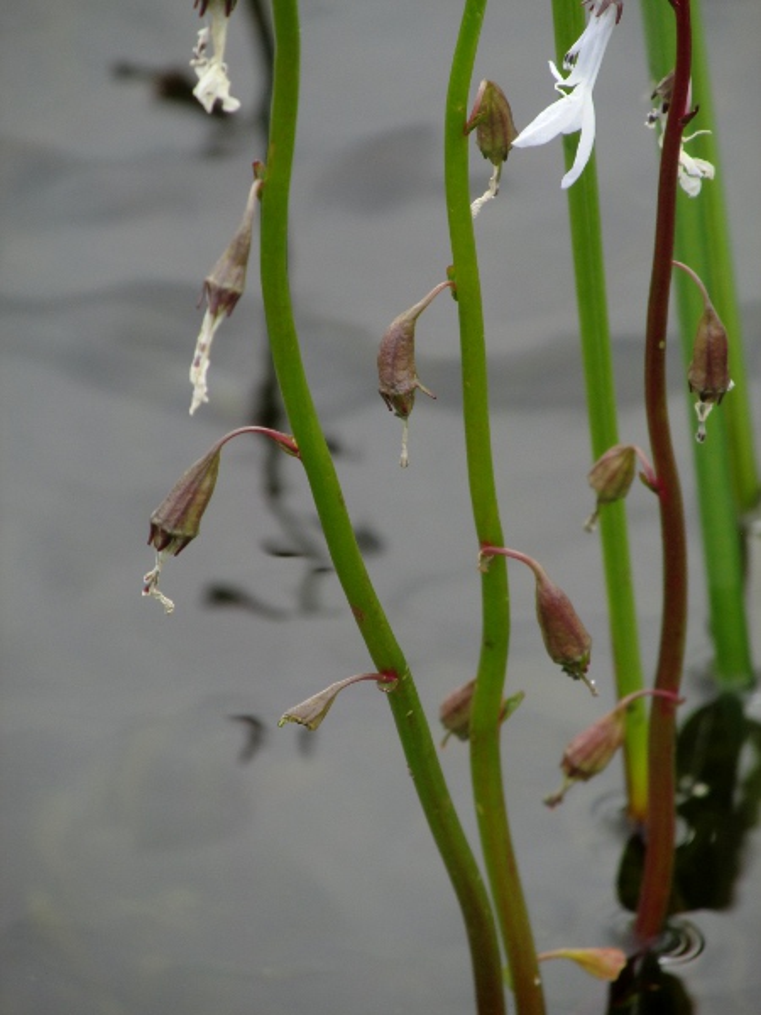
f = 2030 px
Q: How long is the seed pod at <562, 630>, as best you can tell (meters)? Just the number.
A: 0.015
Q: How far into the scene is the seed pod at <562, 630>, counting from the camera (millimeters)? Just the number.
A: 217
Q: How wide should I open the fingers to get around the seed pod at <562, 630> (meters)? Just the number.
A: 0.004
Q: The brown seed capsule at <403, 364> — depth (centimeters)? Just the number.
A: 20.7
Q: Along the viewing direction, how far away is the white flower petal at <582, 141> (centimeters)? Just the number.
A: 19.7
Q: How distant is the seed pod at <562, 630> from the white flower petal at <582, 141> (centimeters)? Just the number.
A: 5.3
